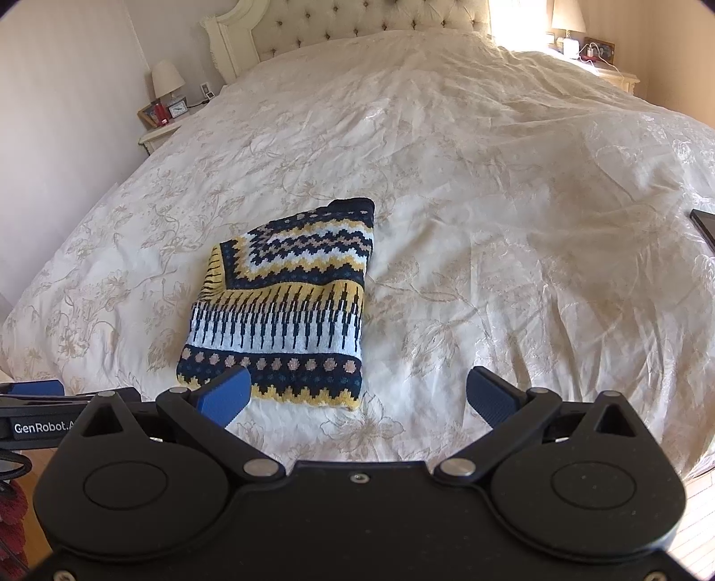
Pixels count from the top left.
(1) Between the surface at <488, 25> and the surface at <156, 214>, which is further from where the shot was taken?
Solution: the surface at <488, 25>
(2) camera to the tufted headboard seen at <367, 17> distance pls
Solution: 1353 mm
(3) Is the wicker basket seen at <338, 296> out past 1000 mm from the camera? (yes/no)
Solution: wicker basket not visible
